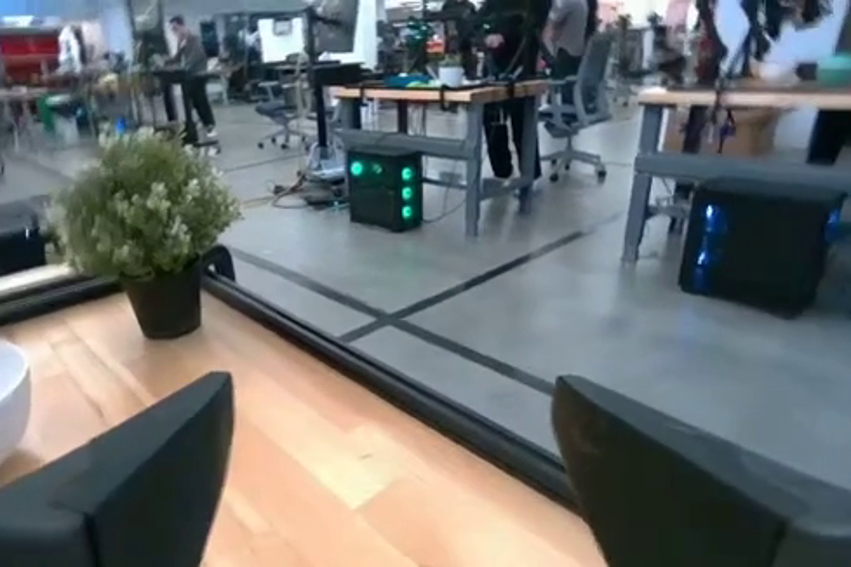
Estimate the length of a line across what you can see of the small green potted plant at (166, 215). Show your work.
True size ~ 14.8 cm
Endpoints: (110, 276), (211, 168)
Size in the image = sqrt((211 - 110)**2 + (276 - 168)**2) = 148 px
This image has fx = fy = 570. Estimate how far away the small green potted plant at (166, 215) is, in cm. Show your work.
Depth = focal length * true size / size in the image = 570 * 14.8 / 148 = 57.0 cm
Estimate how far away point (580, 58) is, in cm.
396.1
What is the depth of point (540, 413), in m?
1.827
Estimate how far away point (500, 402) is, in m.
1.888
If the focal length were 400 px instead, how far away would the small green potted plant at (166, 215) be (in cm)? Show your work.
Depth = focal length * true size / size in the image = 400 * 14.8 / 148 = 40.0 cm
